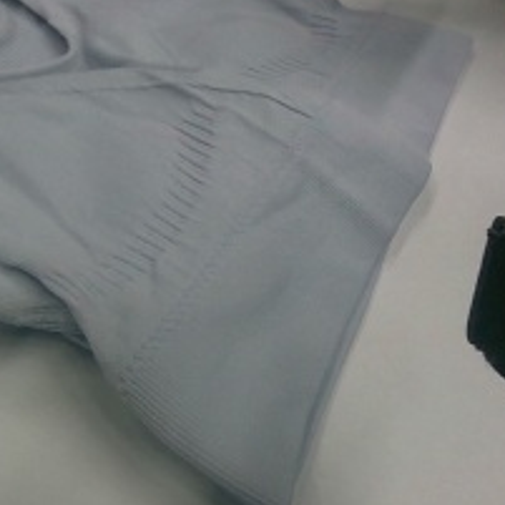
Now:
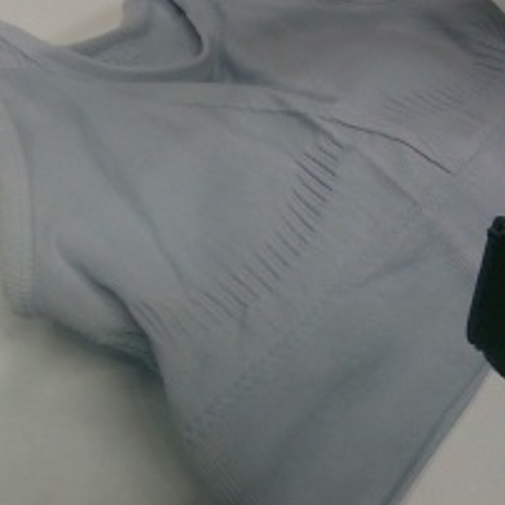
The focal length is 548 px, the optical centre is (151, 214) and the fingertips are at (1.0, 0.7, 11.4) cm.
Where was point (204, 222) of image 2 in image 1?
[100, 193]
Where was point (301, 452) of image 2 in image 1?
[231, 379]
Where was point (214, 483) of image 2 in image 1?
[156, 424]
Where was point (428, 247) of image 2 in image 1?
[305, 182]
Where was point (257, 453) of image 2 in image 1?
[190, 387]
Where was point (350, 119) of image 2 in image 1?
[216, 83]
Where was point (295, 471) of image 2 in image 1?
[228, 396]
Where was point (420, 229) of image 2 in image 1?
[295, 168]
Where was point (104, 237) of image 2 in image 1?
[3, 222]
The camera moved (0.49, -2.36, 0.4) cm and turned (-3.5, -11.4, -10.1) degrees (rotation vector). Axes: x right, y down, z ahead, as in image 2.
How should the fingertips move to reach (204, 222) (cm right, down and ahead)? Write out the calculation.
Match in image 1: (100, 193)
Lens distortion: small
With the camera's turn undone = (100, 193) rotated by (3.5, 11.4, 10.1) degrees = (216, 160)
Parallax in y = 160 - 222 = -62 px
Pixels from centre = 160 - 214 = -54 px
Depth = (focal length · move down - pixels from centre · move ahead) / parallax = (548 · (-2.36) - (-54) · 0.4) / (-62) = (-1293.28 - (-21.6)) / (-62) = -1271.68 / (-62) = 20.5 cm
Right of the camera = (x - centre x) · depth / focal length = (204 - 151) · 20.5 / 548 = 2.0 cm
Down from the camera = (y - centre y) · depth / focal length = (222 - 214) · 20.5 / 548 = 0.3 cm
Offset = (right, down, depth) - fingertips = (2.0, 0.3, 20.5) - (1.0, 0.7, 11.4) = (1.0, -0.4, 9.1) cm
Between the fingers? no
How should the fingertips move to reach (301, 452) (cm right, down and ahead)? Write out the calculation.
Match in image 1: (231, 379)
Lens distortion: small
With the camera's turn undone = (231, 379) rotated by (3.5, 11.4, 10.1) degrees = (315, 371)
Parallax in y = 371 - 452 = -81 px
Pixels from centre = 371 - 214 = 157 px
Depth = (focal length · move down - pixels from centre · move ahead) / parallax = (548 · (-2.36) - 157 · 0.4) / (-81) = (-1293.28 - 62.8) / (-81) = -1356.08 / (-81) = 16.7 cm
Right of the camera = (x - centre x) · depth / focal length = (301 - 151) · 16.7 / 548 = 4.6 cm
Down from the camera = (y - centre y) · depth / focal length = (452 - 214) · 16.7 / 548 = 7.3 cm
Offset = (right, down, depth) - fingertips = (4.6, 7.3, 16.7) - (1.0, 0.7, 11.4) = (3.6, 6.6, 5.3) cm
Between the fingers? no
